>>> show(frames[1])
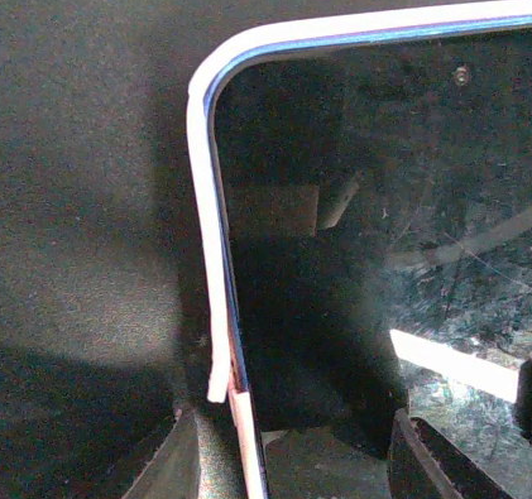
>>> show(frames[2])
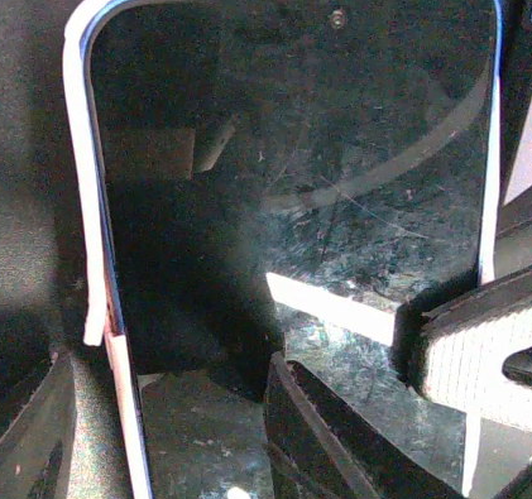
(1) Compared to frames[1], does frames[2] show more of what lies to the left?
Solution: no
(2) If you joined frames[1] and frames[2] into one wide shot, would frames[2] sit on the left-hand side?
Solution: no
